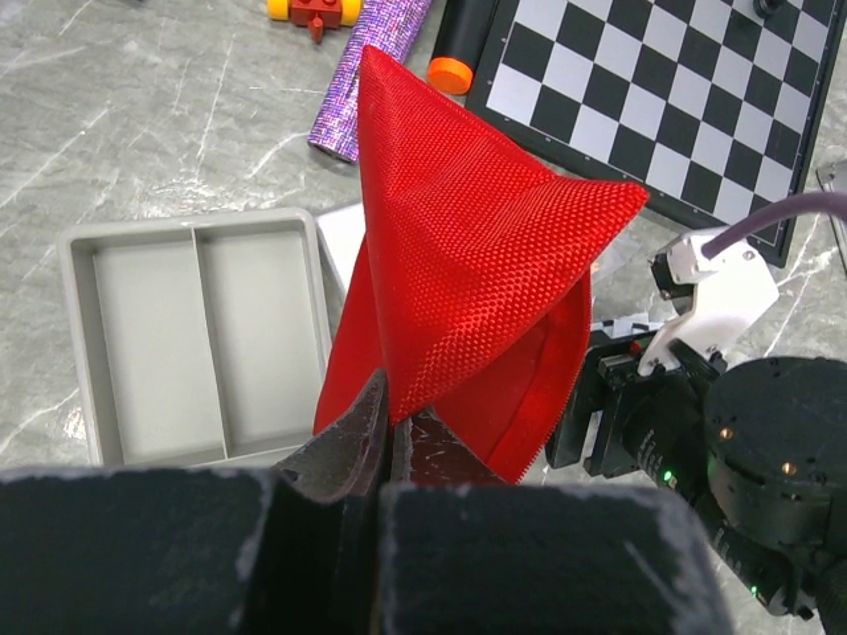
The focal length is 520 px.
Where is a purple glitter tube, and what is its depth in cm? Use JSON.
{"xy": [389, 23], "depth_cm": 32.9}
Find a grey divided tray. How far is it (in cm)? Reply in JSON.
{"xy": [199, 311], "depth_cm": 33.5}
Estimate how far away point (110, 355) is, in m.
0.321
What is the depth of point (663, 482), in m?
0.273
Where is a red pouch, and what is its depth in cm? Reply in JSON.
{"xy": [469, 298], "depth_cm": 10.2}
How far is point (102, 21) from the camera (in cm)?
32.4
